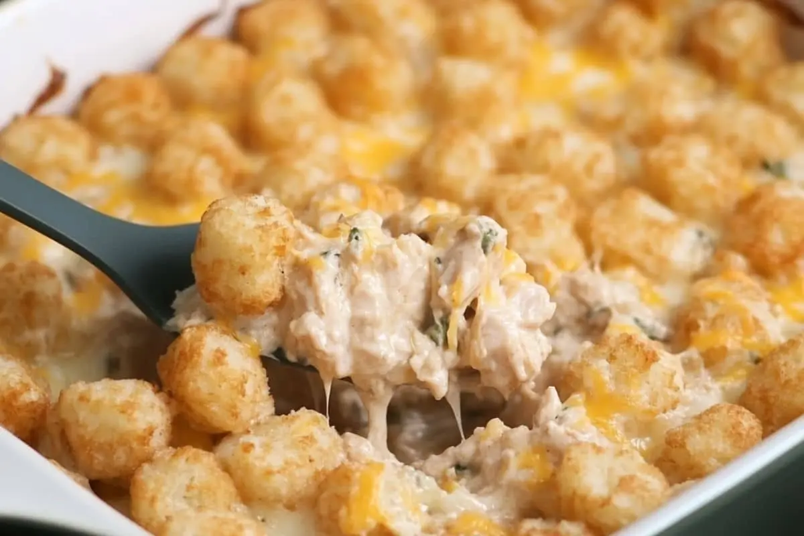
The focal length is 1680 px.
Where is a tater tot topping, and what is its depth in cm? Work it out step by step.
Pixel: (242, 253)
Endpoints: (229, 314), (254, 195)
Size in pixels = √((254 - 229)² + (314 - 195)²) = 122 px
Real size ≈ 2.6 cm
Depth = focal length · real size / size in pixels = 1680 · 2.6 / 122 = 35.8 cm
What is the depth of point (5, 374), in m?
0.355
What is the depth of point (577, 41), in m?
0.474
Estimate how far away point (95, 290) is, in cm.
39.5
